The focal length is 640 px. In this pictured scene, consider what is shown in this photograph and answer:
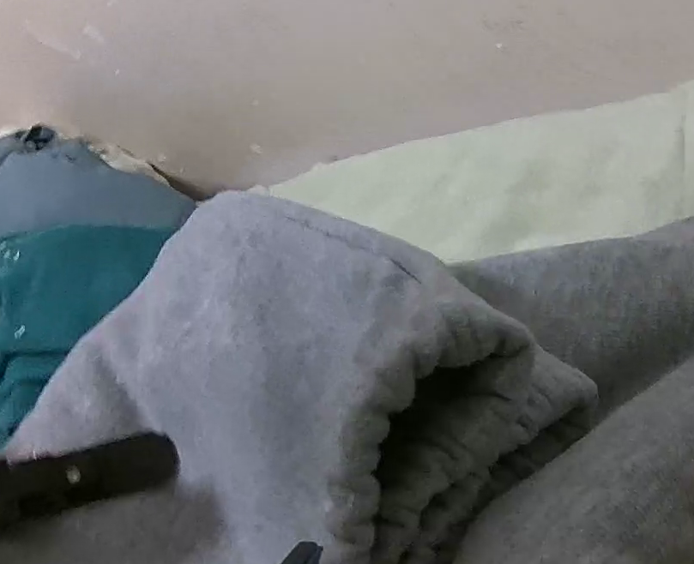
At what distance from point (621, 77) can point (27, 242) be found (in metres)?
0.463

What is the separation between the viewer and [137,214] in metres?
0.511

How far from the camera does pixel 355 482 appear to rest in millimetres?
113

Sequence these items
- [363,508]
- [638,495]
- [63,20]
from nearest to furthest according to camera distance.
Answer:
1. [638,495]
2. [363,508]
3. [63,20]

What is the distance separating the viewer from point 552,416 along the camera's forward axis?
116 millimetres

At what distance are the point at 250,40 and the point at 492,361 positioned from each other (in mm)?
526

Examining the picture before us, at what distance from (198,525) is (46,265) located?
37.1cm

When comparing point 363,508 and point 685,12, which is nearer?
point 363,508

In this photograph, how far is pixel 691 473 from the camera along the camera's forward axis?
0.087 meters

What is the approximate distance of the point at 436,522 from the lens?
0.119 m

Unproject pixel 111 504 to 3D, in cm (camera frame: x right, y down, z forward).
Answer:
(-7.2, 6.3, 17.3)

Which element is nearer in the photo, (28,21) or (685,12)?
(685,12)

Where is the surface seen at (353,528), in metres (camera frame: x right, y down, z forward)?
(0.001, 0.045, 0.111)

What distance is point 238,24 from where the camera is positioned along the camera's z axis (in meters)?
0.560

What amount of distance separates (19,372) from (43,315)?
0.153 ft

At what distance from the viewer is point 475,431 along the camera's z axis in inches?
4.65

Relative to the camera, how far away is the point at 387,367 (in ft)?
0.379
